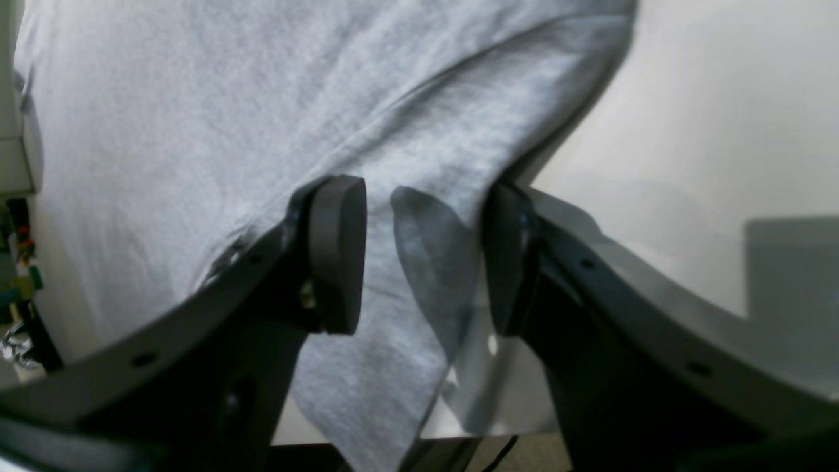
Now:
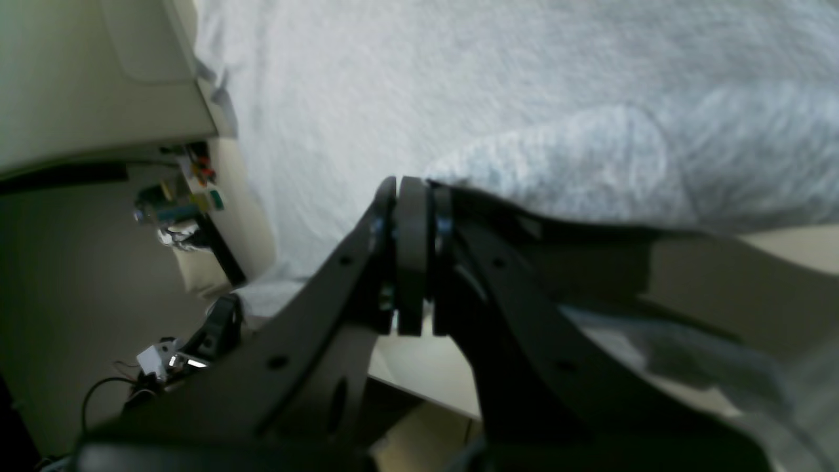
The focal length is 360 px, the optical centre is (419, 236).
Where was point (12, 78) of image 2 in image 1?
out of view
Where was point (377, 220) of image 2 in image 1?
on the gripper
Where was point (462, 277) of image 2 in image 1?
on the gripper
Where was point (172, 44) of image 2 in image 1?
out of view
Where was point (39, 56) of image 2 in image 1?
out of view
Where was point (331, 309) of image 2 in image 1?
on the gripper
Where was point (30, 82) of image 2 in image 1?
out of view
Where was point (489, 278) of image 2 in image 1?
on the gripper
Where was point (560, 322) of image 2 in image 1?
on the gripper
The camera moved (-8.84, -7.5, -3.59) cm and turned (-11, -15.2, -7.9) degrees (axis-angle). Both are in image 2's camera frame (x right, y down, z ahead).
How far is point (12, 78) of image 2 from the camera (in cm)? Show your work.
Match in image 1: out of view, so can't triangulate
Depth by eye ~ 52.7 cm
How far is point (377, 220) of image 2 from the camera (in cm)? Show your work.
Match in image 1: it moves with the camera, so can't triangulate
Depth by eye ~ 9.5 cm
